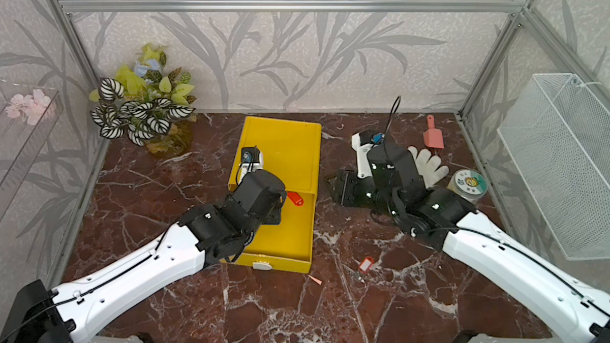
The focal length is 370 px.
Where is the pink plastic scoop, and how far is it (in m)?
(434, 139), 1.132 m
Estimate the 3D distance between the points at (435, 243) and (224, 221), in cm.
31.1
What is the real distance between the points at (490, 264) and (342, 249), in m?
0.472
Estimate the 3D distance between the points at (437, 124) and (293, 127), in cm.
57.4
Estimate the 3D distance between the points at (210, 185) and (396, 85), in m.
0.664
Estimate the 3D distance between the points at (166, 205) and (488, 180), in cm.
93.7
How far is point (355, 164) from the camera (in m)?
1.098
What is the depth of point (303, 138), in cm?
87.6
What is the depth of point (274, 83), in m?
1.192
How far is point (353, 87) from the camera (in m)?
1.204
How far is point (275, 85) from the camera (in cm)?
119.9
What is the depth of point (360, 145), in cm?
70.3
